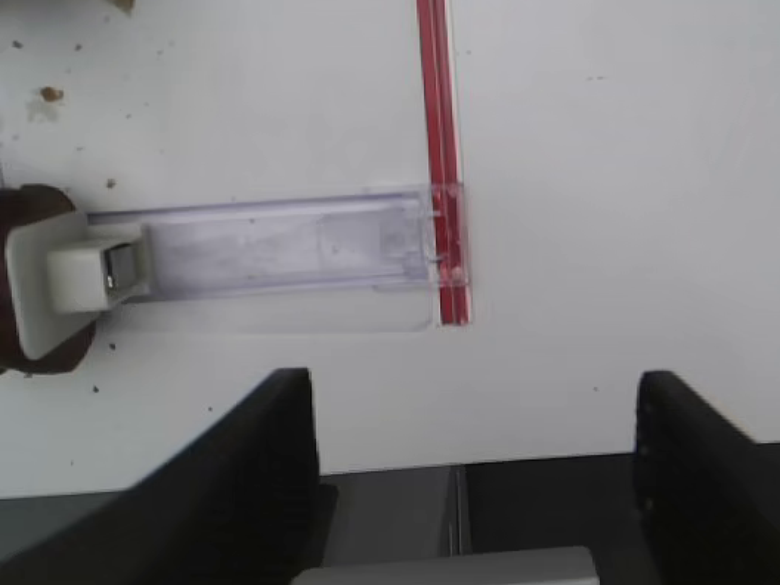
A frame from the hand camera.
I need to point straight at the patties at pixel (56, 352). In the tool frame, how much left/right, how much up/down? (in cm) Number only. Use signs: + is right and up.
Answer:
(-13.3, -4.8)
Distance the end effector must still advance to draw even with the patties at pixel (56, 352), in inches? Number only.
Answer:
4.1
